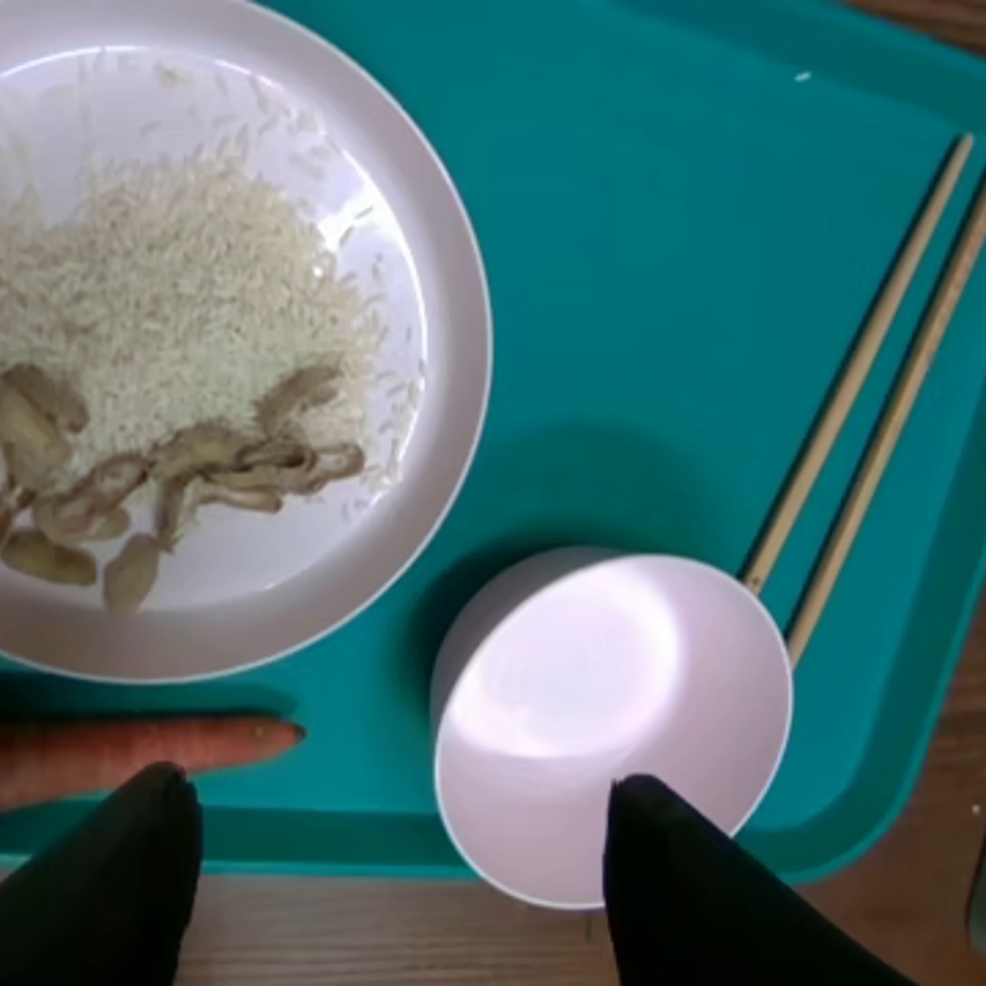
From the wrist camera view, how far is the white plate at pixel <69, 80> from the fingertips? 21.1 centimeters
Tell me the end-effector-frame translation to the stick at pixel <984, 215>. Right 20.4 centimeters, up 2.4 centimeters and forward 25.2 centimeters
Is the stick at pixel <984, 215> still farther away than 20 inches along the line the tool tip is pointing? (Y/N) N
